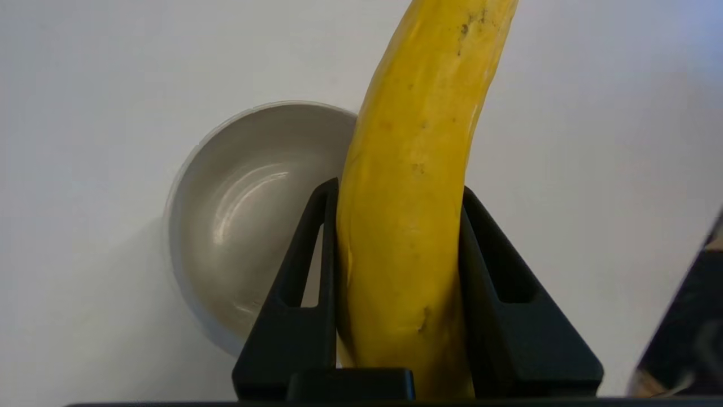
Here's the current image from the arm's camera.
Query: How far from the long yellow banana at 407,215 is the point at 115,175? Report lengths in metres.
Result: 0.173 metres
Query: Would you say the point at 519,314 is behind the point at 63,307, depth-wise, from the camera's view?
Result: no
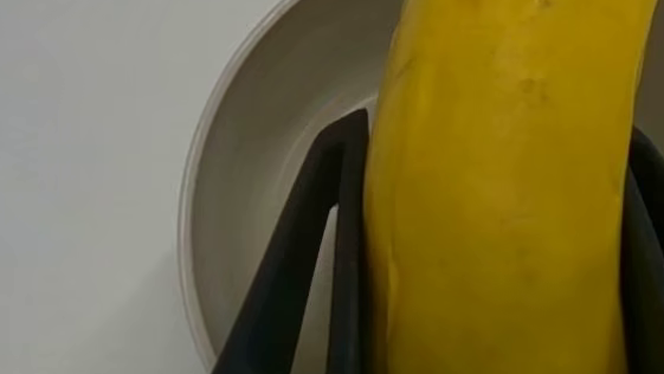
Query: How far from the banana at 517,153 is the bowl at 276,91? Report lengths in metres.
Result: 0.099 metres
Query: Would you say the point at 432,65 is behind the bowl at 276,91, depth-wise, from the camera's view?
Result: no
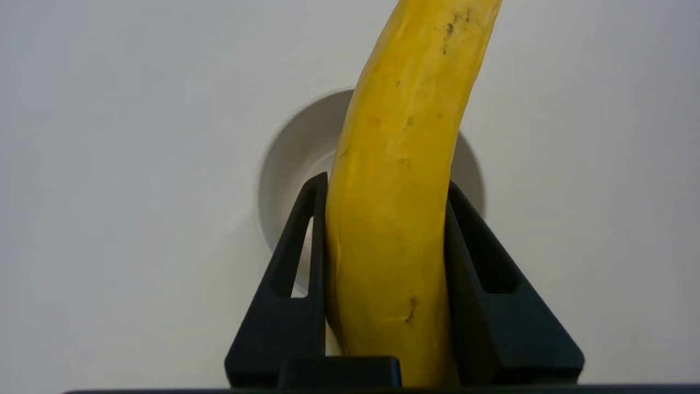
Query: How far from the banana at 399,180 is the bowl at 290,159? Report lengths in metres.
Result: 0.136 metres
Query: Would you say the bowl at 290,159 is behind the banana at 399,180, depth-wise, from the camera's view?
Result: yes
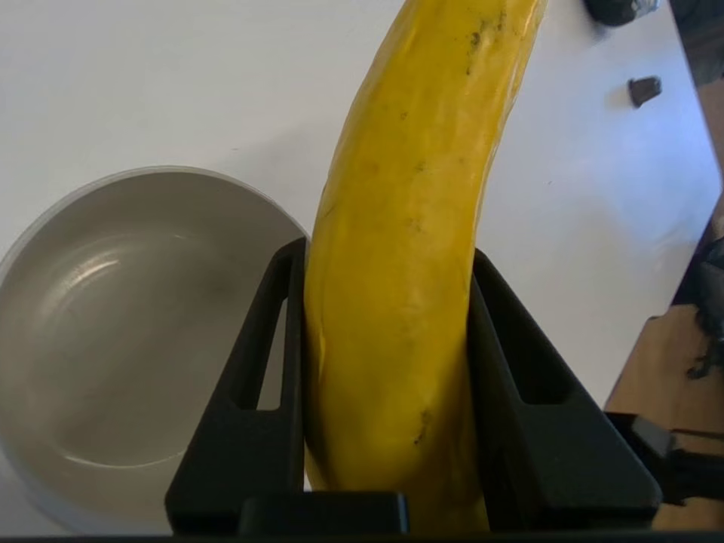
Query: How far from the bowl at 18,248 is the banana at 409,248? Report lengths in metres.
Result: 0.108 metres
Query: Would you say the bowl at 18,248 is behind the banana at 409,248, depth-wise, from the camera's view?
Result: yes
